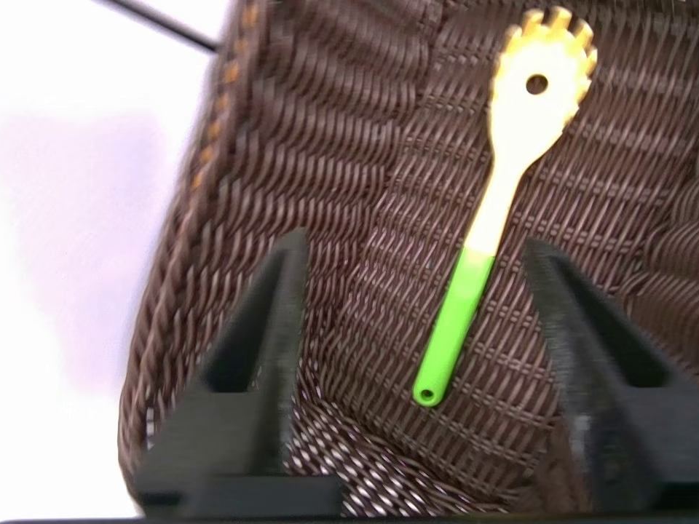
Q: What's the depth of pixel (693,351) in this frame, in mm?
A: The depth is 127 millimetres.
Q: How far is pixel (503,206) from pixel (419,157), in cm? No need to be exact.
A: I get 6 centimetres.
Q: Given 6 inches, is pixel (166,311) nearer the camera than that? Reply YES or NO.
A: NO
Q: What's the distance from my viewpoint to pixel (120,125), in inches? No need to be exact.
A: The depth is 6 inches.
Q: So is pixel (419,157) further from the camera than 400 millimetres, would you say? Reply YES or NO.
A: NO
